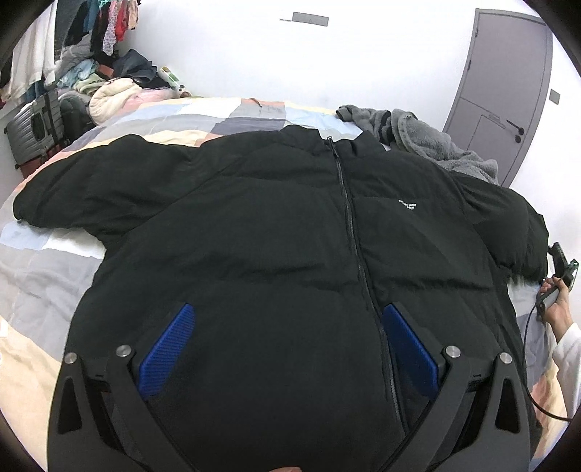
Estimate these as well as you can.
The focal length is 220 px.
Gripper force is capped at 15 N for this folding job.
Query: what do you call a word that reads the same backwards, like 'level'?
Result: It's called a palindrome.
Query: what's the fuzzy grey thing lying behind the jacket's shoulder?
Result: It looks like a bunched-up grey fleece garment.
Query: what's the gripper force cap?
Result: The gripper force is capped at 15 N.
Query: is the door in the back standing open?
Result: No, it's shut.
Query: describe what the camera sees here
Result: A black zip-up jacket is spread out on a bed with a patterned cover, with a pile of clothes at the back left, a grey fuzzy item behind the jacket and a grey door at the back right.
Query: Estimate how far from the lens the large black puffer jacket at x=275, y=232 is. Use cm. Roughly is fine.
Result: about 23 cm
